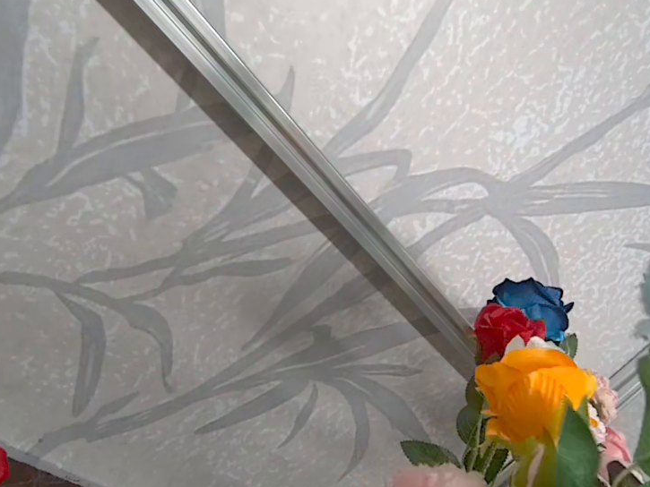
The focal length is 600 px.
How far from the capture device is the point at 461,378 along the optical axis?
815mm

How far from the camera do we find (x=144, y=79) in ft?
1.57

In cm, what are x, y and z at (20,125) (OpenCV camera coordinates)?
(-23.9, -8.7, 46.2)

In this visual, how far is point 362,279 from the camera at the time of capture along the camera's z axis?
2.190 feet

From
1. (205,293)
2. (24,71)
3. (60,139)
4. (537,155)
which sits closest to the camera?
(24,71)

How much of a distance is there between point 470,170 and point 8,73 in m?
0.44

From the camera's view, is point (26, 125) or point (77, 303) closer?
point (26, 125)

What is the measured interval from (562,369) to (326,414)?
41.5 centimetres

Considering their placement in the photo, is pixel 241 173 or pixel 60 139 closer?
pixel 60 139

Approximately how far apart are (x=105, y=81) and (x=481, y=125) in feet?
1.21

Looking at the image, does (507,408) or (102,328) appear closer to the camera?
(507,408)

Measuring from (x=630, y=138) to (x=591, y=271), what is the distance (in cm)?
17.5

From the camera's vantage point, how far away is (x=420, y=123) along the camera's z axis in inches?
23.39

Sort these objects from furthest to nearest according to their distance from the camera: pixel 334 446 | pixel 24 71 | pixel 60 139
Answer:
1. pixel 334 446
2. pixel 60 139
3. pixel 24 71

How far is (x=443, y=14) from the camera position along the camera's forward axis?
54.4 cm

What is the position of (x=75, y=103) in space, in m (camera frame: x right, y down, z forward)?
(-0.198, -0.104, 0.468)

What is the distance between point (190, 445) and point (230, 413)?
58mm

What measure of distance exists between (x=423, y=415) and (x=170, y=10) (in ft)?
1.96

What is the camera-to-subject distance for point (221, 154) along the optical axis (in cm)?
53.4

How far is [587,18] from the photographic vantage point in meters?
0.60

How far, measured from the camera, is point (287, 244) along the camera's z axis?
60.9 cm

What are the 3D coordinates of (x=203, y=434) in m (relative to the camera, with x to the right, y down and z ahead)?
(-0.142, 0.204, 0.693)

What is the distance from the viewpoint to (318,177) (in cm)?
53.6
